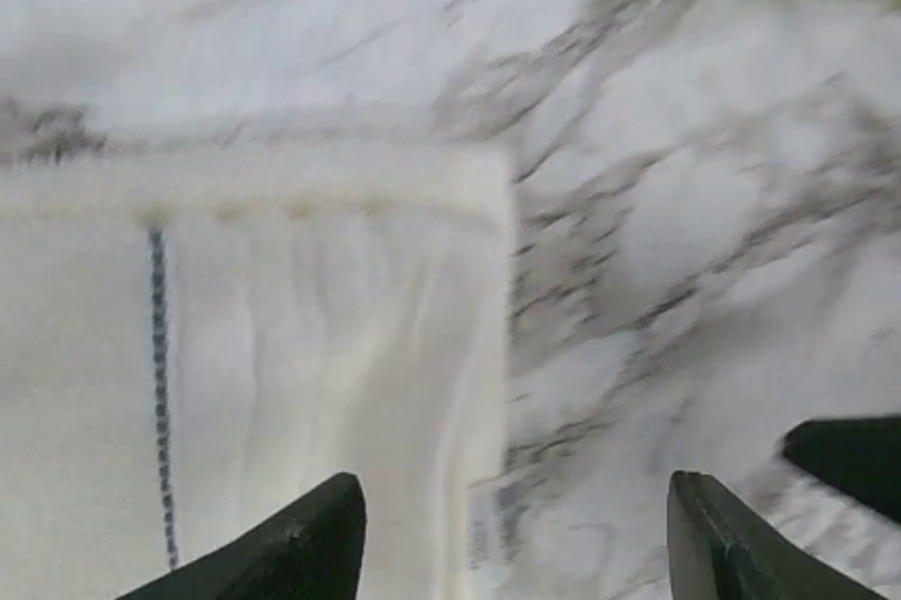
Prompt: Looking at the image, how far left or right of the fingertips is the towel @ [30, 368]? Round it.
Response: left 4 inches

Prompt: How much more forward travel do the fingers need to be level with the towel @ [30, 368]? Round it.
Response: 1 inch

